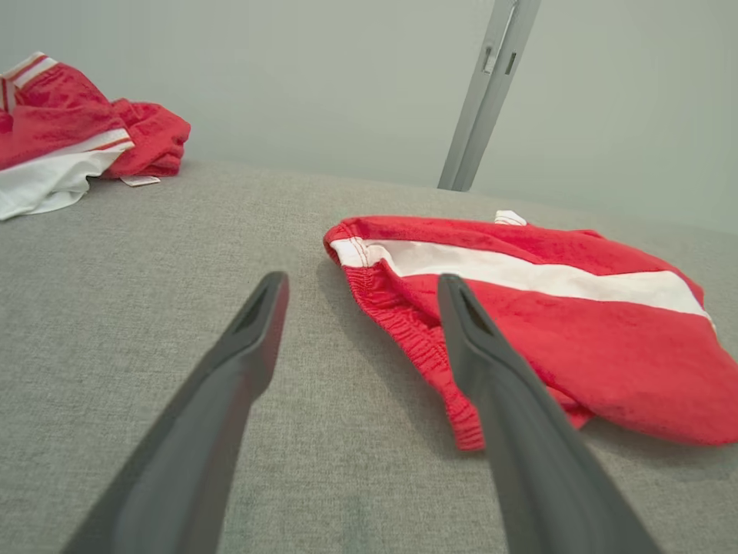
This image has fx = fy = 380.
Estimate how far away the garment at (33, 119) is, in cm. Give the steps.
Physical size ~ 11.8 cm
Edge pixels: (17, 64), (59, 207)
Size in pixels = sqrt((59 - 17)**2 + (207 - 64)**2) = 149 px
Distance from the camera = focal length * physical size / size in pixels = 380 * 11.8 / 149 = 30.1 cm
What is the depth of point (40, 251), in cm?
25.4
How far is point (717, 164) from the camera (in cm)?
76.0
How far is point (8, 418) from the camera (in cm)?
16.7
